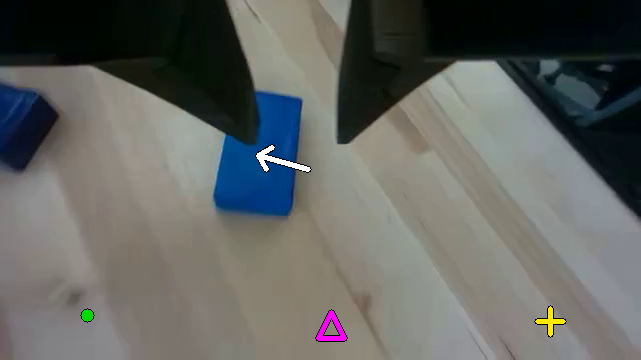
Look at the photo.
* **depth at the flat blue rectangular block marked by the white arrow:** 15.7 cm
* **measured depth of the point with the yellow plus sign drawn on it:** 17.2 cm
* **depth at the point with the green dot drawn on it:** 12.9 cm
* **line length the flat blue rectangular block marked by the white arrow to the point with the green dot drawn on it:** 9.6 cm
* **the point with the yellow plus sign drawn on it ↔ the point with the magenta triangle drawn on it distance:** 12.1 cm
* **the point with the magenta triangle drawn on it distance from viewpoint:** 14.8 cm
